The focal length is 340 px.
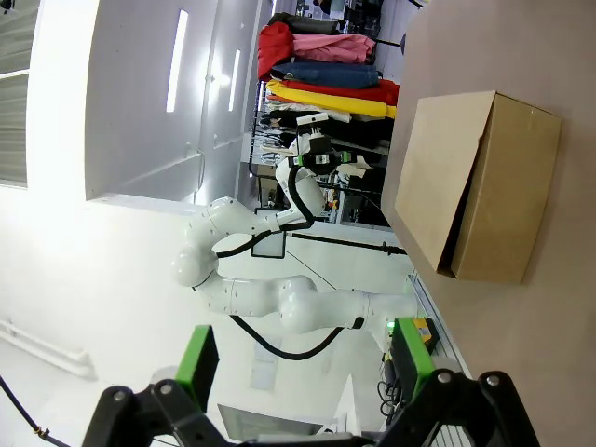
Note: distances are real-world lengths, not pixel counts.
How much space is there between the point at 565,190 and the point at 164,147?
341.9 cm

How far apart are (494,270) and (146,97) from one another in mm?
2985

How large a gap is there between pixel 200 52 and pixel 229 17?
1137 millimetres

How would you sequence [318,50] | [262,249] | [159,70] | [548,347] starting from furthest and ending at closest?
1. [159,70]
2. [318,50]
3. [262,249]
4. [548,347]

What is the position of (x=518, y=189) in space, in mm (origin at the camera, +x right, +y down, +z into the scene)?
(214, -39, 280)

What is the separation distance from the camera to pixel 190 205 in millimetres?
2213

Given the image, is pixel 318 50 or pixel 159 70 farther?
pixel 159 70

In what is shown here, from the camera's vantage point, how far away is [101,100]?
1.95 m

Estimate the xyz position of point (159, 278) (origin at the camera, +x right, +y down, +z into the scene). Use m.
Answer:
(-0.900, 0.319, 2.045)

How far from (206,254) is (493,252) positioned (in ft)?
2.41

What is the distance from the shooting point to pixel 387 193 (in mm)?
959

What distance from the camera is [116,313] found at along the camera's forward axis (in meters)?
2.16

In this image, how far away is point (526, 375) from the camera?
26.0 centimetres

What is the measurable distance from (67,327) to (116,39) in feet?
7.50

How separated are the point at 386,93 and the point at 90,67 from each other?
73.74 inches

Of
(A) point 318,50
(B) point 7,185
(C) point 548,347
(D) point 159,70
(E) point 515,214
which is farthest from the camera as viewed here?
(D) point 159,70

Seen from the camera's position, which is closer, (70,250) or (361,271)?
(361,271)

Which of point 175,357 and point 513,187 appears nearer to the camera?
point 513,187

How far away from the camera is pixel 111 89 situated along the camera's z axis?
2.04 meters

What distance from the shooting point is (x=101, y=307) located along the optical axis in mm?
2157

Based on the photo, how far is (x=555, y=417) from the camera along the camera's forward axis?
199 mm

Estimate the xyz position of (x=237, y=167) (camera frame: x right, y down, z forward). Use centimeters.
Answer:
(-112.7, -115.7, 611.9)

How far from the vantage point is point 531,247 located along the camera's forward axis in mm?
294
